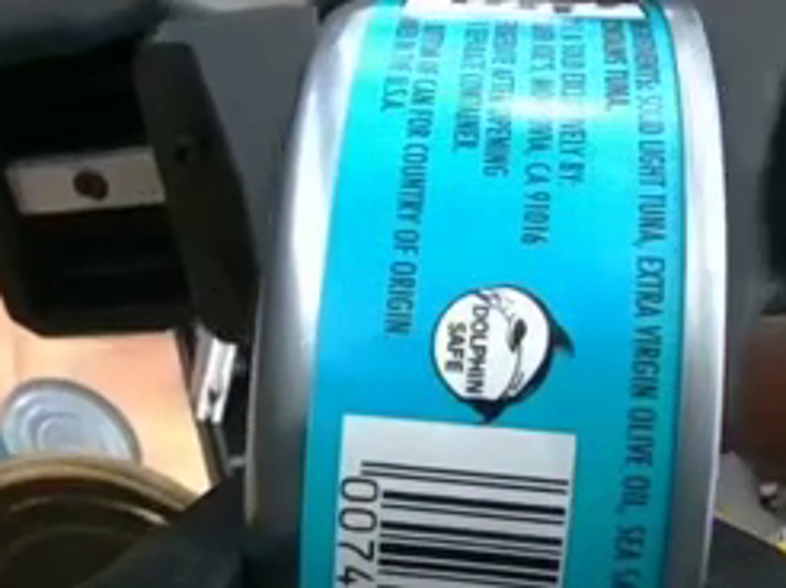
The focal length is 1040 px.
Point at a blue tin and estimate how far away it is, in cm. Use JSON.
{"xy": [496, 340], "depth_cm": 7.6}
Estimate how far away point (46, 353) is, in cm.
66.4
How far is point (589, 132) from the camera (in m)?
0.080
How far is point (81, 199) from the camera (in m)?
0.190
